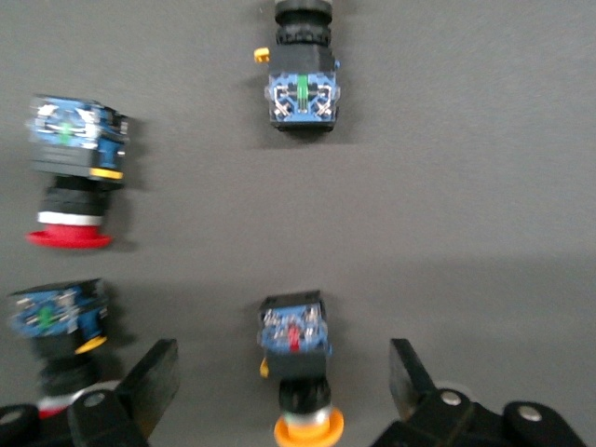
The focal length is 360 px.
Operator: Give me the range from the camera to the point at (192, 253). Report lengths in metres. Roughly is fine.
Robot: Looking through the camera, the point at (192, 253) is about 0.21 metres away.
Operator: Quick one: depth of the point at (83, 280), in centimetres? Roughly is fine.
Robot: The point at (83, 280) lies at roughly 21 centimetres from the camera.
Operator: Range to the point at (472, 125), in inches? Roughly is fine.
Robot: The range from the camera to the point at (472, 125) is 8 inches.
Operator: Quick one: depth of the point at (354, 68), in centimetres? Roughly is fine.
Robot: The point at (354, 68) lies at roughly 20 centimetres from the camera.
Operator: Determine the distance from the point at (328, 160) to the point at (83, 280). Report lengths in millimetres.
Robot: The distance separating the point at (328, 160) and the point at (83, 280) is roughly 160 millimetres.
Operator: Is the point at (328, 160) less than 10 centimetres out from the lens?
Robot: No
